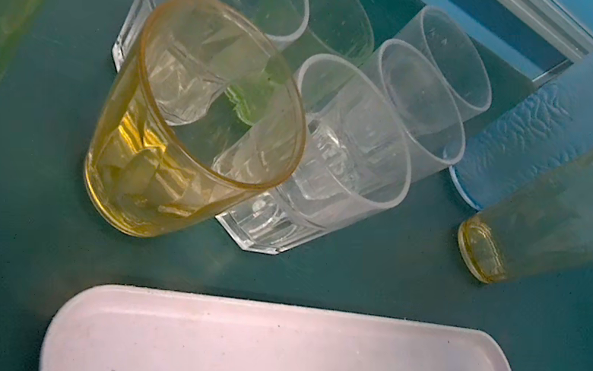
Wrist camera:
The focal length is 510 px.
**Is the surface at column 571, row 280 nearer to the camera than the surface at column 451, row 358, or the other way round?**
the surface at column 451, row 358

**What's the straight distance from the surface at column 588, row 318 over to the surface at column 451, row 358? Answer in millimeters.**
roughly 298mm

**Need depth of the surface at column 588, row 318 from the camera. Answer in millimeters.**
roughly 617mm

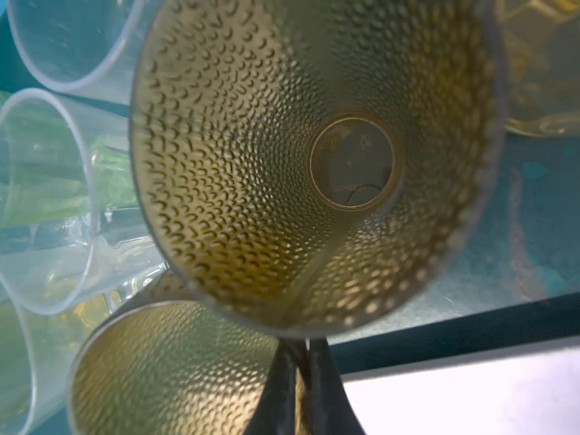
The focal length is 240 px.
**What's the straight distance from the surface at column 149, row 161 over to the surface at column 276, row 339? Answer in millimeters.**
roughly 86mm

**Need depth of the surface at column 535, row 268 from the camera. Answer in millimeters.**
roughly 108mm

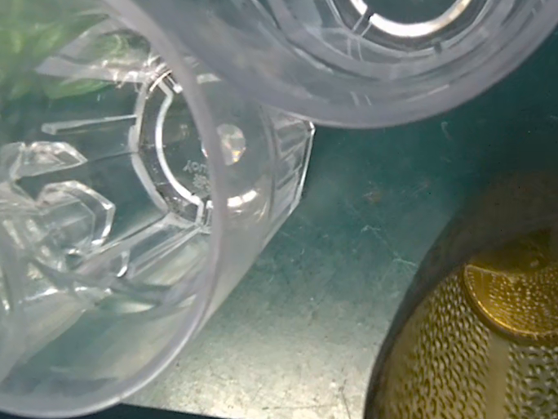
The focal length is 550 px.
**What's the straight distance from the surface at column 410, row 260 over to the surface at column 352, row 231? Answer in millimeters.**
roughly 22mm

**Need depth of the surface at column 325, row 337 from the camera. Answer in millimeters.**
roughly 199mm

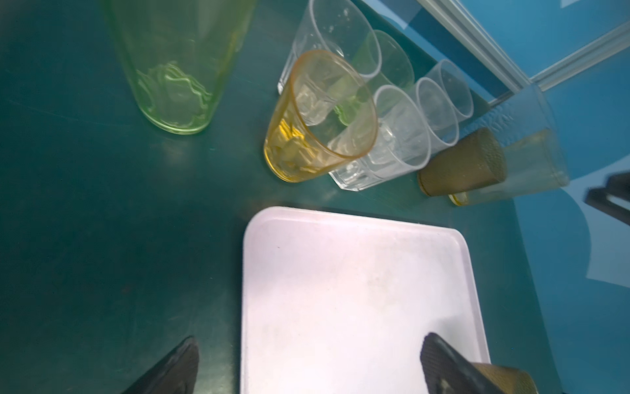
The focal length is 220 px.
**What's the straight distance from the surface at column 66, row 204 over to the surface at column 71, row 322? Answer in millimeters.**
roughly 71mm

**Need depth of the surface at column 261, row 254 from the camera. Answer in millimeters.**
roughly 201mm

